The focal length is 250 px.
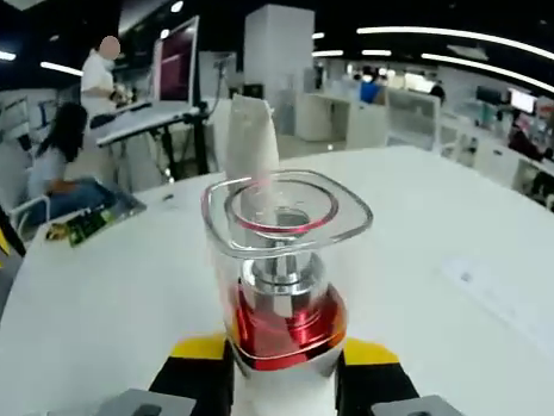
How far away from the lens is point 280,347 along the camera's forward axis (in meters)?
0.071

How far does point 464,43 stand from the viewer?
286.2cm

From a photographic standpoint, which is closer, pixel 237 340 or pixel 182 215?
pixel 237 340

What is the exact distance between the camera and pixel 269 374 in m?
0.071

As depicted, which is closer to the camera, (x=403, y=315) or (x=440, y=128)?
(x=403, y=315)

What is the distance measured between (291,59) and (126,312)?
4.268 m

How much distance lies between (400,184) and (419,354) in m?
0.410

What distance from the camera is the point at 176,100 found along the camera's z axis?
1.968 feet

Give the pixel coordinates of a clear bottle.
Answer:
[282,269]

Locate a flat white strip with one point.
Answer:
(509,303)

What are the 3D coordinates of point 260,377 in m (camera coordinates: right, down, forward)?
(-0.006, 0.057, 0.072)

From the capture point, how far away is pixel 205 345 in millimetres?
87

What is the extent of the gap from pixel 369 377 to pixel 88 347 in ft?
0.828

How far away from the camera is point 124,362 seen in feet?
0.534

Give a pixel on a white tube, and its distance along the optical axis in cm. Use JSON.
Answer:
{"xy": [249, 132], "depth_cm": 8.0}

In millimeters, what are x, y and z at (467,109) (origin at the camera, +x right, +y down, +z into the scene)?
(3451, -1890, 3389)

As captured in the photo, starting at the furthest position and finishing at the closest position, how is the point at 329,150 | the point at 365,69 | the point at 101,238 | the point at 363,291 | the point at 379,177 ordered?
the point at 365,69, the point at 329,150, the point at 379,177, the point at 101,238, the point at 363,291

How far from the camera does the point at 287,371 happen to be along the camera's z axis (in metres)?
0.071

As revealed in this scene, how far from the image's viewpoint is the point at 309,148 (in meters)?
3.275

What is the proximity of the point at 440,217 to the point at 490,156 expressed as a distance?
177.8 cm
